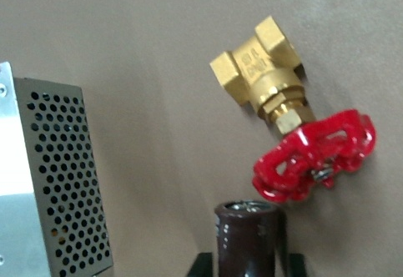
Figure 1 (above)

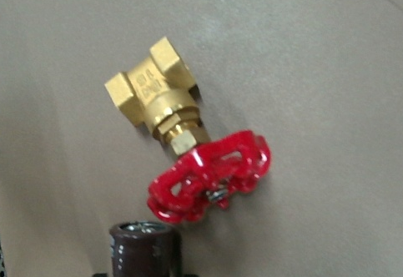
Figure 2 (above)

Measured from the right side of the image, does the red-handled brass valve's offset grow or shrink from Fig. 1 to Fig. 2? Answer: grow
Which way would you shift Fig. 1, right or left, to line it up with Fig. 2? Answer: left
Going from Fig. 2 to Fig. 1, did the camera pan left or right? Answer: left
